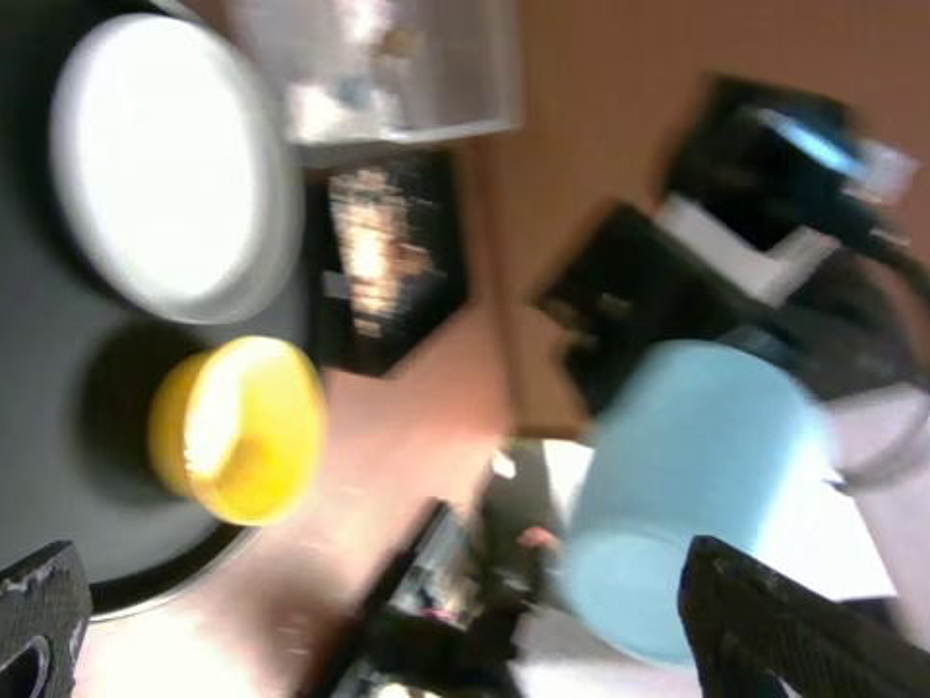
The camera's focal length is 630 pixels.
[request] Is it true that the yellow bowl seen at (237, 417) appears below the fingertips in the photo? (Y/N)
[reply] N
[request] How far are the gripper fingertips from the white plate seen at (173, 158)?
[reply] 37 cm
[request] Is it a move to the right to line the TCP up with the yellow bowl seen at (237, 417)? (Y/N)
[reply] N
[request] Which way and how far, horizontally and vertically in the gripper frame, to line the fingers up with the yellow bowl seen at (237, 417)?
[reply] 11 cm left; 17 cm down
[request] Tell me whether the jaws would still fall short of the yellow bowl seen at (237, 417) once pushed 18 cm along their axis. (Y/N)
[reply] Y
